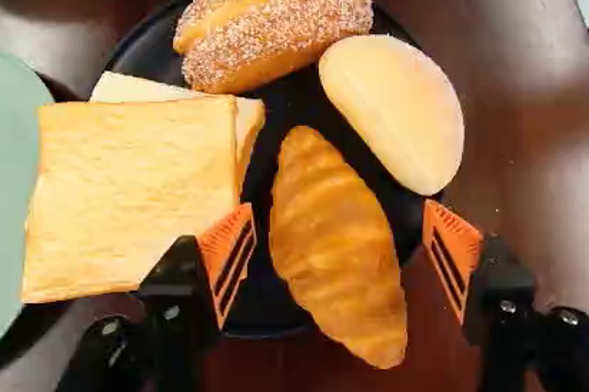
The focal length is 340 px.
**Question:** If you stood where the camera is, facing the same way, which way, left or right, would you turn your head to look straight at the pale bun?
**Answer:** right

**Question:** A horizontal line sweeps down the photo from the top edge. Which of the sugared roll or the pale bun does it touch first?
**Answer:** the sugared roll

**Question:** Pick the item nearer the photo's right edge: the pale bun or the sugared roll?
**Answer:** the pale bun

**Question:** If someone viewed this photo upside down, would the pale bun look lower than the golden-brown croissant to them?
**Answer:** yes

